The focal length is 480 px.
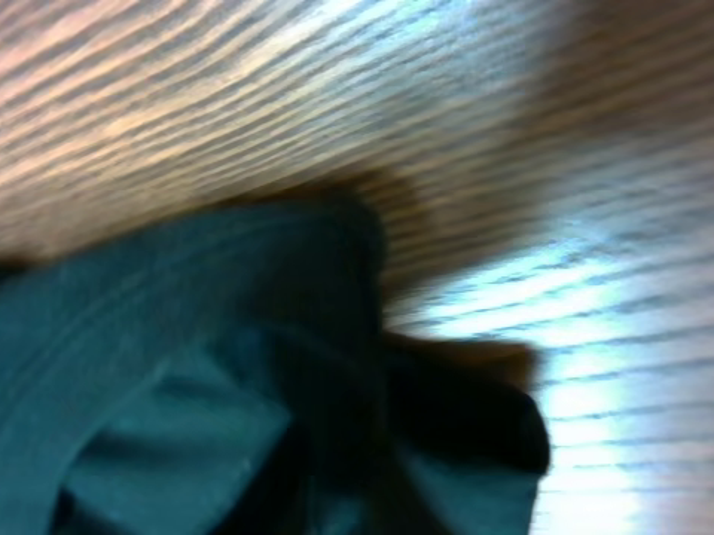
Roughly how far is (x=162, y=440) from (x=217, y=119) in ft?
0.285

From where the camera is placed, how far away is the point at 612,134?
77mm

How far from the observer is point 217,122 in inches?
3.72

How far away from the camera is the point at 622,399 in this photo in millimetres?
107

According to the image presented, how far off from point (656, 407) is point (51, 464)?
0.512 ft

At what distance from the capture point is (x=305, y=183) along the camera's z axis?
9.7cm

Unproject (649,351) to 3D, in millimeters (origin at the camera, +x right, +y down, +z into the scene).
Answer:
(58, 17, 98)

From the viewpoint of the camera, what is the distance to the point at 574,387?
0.354 ft

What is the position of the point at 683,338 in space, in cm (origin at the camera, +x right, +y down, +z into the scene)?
(6.2, 1.3, 9.4)

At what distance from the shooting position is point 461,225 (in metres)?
0.093

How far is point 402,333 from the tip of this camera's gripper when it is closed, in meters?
0.031

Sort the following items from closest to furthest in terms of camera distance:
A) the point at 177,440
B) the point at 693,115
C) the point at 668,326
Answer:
the point at 693,115 → the point at 668,326 → the point at 177,440

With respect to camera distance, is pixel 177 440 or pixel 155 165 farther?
pixel 177 440

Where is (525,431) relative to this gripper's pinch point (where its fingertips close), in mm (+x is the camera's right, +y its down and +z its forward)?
(40, 0, 7)

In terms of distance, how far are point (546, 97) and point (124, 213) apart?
0.096 metres

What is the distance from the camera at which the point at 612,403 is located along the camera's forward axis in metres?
0.108

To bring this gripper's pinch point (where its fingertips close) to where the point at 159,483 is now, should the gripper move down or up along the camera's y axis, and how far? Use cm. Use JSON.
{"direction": "down", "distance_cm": 2.8}

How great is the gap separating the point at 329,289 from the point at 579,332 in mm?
51

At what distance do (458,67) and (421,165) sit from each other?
1.8 centimetres

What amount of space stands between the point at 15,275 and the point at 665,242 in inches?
6.62

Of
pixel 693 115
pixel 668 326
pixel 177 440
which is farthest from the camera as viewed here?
pixel 177 440

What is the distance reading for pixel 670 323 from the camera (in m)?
0.093

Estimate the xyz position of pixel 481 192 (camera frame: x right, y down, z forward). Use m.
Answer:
(0.022, -0.014, 0.088)

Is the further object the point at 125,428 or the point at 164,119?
the point at 125,428

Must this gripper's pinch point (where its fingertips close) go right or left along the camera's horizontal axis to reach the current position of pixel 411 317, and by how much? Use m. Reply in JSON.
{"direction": "right", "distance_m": 0.018}

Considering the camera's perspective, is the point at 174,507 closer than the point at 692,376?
No

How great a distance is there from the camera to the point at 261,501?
0.060 m
